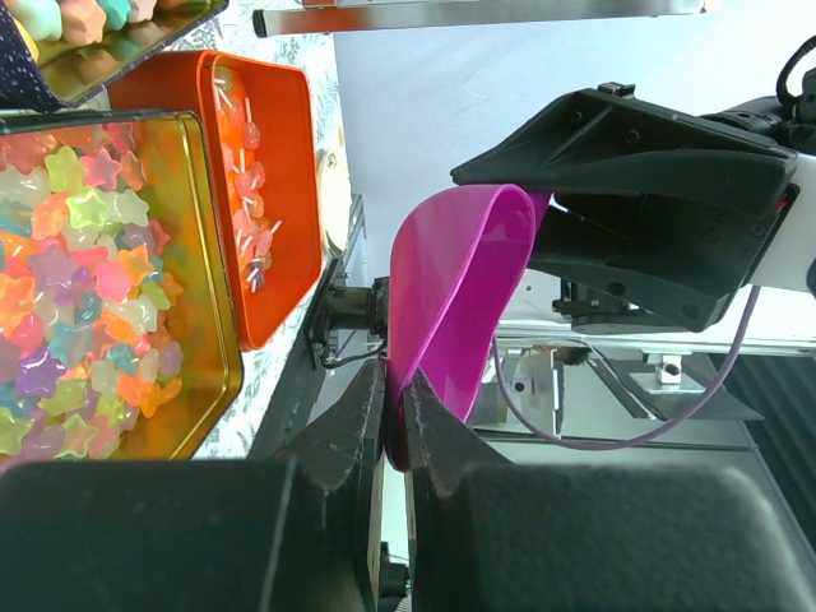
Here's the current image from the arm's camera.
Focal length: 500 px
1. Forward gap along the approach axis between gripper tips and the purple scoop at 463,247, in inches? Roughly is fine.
1 inch.
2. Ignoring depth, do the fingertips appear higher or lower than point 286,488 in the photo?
Higher.
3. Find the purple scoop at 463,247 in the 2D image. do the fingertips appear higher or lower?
Lower.
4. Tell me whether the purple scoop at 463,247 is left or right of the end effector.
Right.
